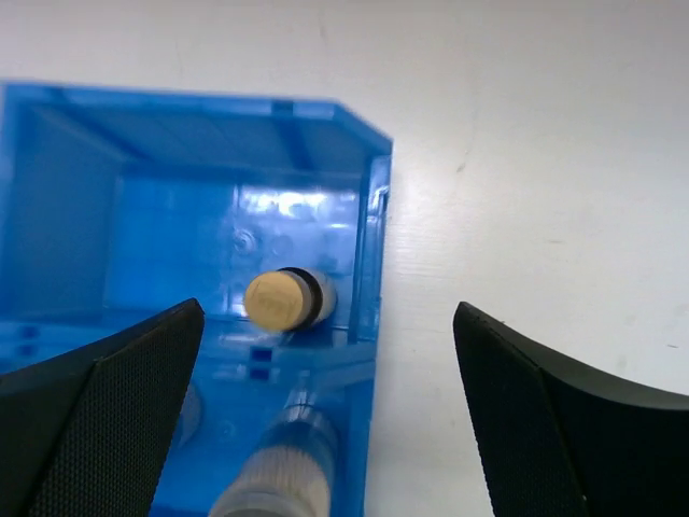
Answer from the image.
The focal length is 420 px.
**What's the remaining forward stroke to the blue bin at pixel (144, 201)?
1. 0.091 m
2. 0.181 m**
2. 0.181 m

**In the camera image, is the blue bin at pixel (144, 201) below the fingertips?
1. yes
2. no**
2. no

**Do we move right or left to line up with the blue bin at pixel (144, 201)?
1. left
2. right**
1. left

